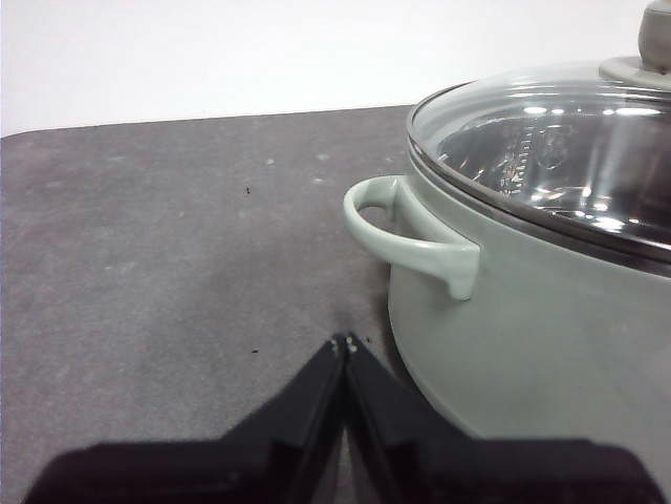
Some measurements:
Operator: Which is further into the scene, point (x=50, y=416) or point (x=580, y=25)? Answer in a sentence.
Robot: Point (x=580, y=25) is the more distant one.
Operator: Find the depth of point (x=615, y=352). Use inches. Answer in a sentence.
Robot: It's 6.3 in away.
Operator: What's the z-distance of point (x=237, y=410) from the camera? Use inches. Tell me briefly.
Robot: Roughly 10.4 in from the viewpoint.
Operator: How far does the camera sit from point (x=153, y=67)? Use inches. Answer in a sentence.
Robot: It's 27.0 in away.
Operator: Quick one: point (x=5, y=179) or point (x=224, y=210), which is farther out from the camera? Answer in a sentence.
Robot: The more distant is point (x=5, y=179).
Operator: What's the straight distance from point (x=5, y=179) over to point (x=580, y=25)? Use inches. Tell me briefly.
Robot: About 33.5 in, straight-line.
